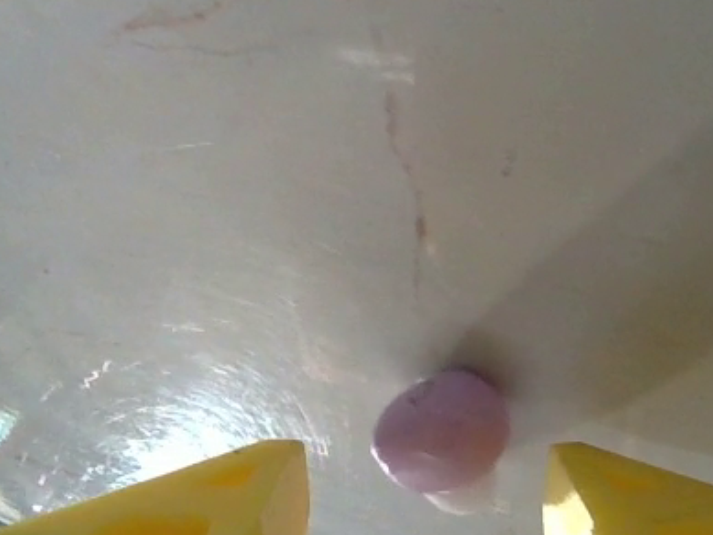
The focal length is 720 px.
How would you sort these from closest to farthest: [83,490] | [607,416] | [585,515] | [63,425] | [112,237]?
1. [585,515]
2. [607,416]
3. [112,237]
4. [63,425]
5. [83,490]

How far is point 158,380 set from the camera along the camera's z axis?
0.503 ft

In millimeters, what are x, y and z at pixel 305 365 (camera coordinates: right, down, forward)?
(-8, 16, 123)

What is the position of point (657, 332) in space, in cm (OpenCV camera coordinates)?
(3.5, 0.8, 8.2)

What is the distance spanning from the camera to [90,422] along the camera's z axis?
18.9cm

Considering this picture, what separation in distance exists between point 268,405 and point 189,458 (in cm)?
4.6

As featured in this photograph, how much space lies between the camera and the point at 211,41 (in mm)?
85

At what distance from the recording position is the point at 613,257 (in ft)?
0.255

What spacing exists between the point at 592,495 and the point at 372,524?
0.277ft

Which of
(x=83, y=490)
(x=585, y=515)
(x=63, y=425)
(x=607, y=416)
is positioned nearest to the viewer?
(x=585, y=515)

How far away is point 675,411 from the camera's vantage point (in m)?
0.089

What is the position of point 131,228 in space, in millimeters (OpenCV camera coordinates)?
(-36, -7, 120)

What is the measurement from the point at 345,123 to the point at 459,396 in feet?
0.131

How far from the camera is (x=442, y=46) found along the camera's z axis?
7.0 cm

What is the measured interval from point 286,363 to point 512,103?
0.069 meters

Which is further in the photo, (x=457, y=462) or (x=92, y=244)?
(x=92, y=244)

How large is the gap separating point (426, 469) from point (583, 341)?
0.027m

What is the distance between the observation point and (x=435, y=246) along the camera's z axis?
0.294 ft

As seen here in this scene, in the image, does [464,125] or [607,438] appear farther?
[607,438]

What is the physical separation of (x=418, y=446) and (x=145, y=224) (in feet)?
0.182

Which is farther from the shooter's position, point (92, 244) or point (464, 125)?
point (92, 244)

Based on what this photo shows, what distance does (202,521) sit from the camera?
0.073 m

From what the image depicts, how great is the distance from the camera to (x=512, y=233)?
0.082m
